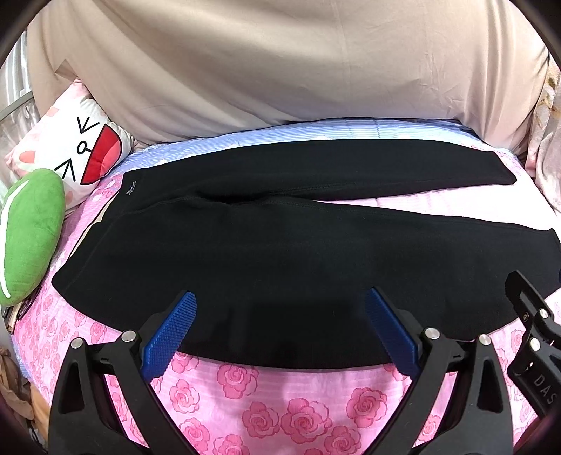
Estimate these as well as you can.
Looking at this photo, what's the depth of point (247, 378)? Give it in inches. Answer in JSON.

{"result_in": 5.4}

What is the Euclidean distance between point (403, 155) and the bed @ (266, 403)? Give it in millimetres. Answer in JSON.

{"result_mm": 386}

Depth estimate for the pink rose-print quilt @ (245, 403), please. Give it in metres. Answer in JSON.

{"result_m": 0.123}

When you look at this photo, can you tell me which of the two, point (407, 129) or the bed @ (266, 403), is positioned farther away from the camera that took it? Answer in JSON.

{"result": "point (407, 129)"}

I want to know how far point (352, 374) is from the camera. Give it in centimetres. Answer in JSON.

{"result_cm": 13.0}

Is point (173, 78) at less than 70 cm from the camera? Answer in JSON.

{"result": true}

